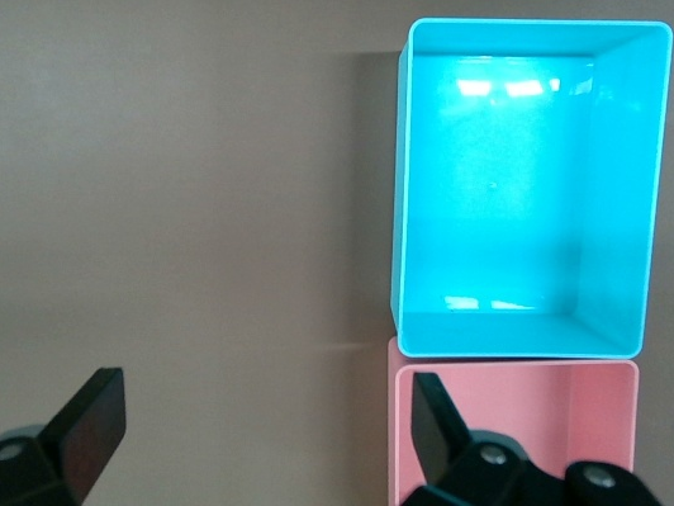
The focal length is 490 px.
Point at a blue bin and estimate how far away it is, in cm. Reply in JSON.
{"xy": [402, 189], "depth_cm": 47.7}
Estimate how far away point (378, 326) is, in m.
0.581
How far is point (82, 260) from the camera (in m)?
0.574
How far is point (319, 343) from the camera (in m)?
0.583
